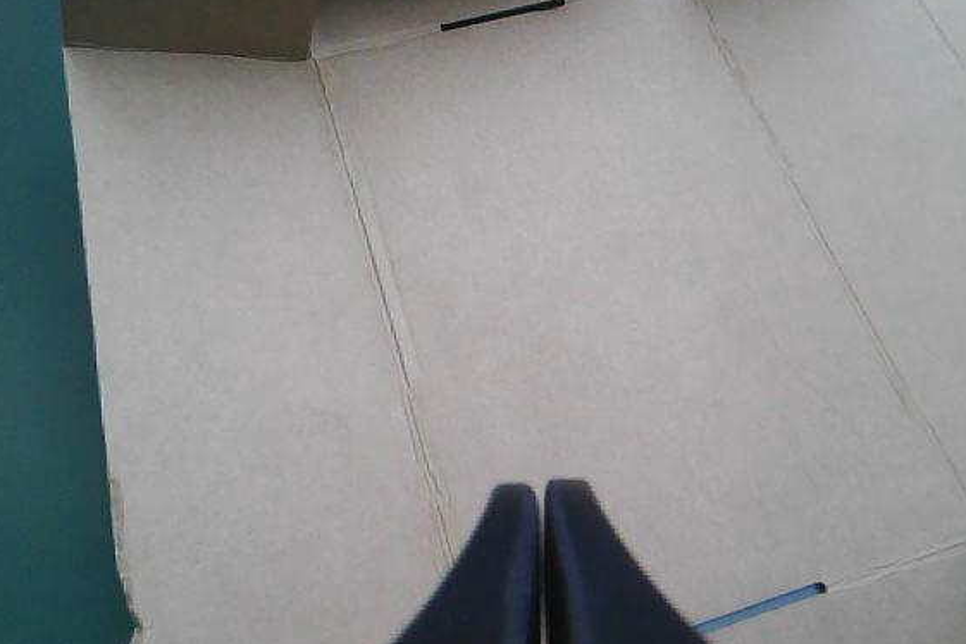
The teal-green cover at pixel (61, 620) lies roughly 24 cm from the fingertips.
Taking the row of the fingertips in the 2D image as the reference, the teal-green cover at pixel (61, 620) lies below it.
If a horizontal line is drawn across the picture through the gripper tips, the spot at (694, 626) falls below it.
